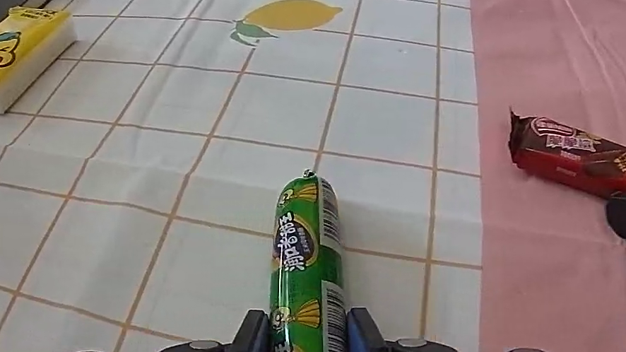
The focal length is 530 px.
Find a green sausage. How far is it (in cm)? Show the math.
Location: (309, 290)
Edge pixels: (269, 301), (344, 301)
Size in the image = 344 - 269 = 75 px
True size ≈ 2.1 cm
Distance from the camera = focal length * true size / size in the image = 530 * 2.1 / 75 = 14.8 cm
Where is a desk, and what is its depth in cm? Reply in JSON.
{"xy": [170, 121], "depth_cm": 23.7}
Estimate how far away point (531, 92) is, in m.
0.256
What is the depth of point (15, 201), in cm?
20.4
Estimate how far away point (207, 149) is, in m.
0.225
